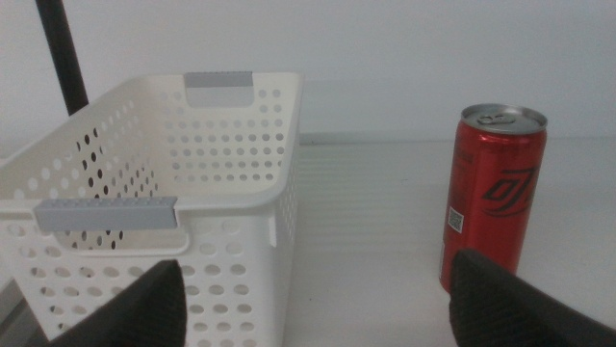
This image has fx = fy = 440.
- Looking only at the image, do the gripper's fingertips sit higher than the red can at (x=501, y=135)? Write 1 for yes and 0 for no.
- 0
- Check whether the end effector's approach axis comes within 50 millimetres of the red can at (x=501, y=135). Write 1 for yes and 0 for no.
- 0
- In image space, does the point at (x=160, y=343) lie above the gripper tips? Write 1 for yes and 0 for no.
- 0
